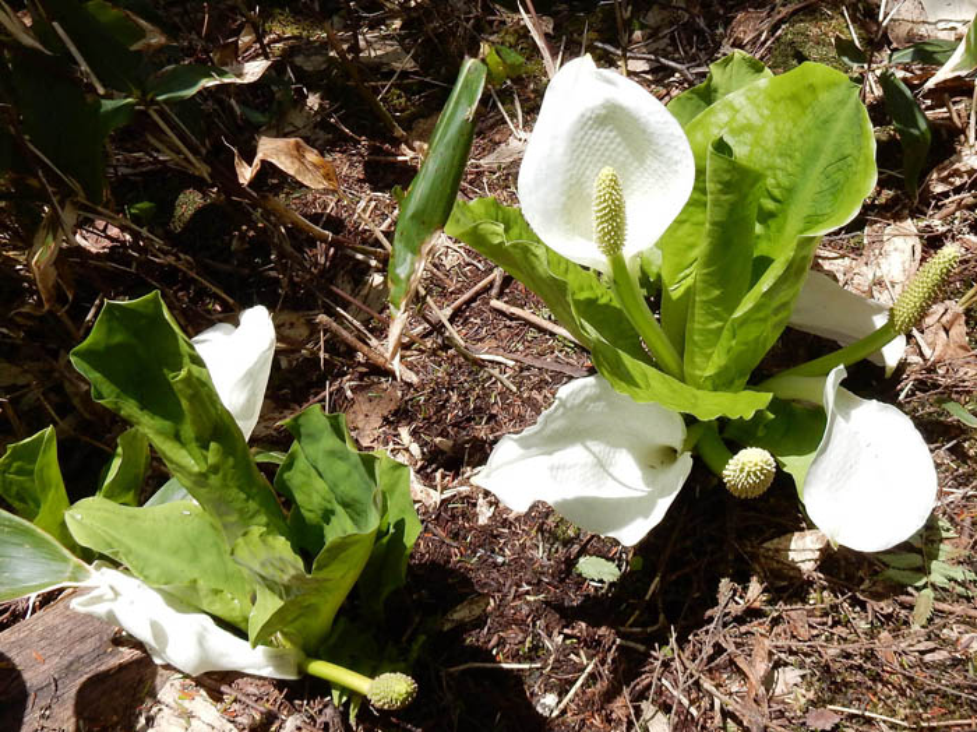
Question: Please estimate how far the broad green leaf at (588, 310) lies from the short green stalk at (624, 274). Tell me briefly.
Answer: roughly 0.036 m

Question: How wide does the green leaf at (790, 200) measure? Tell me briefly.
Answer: roughly 0.085 m

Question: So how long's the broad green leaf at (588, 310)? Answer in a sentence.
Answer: It measures roughly 0.196 m.

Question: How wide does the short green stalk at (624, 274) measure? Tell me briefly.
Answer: Looks like 0.012 m.

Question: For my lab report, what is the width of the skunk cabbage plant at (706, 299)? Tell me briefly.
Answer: 0.271 m

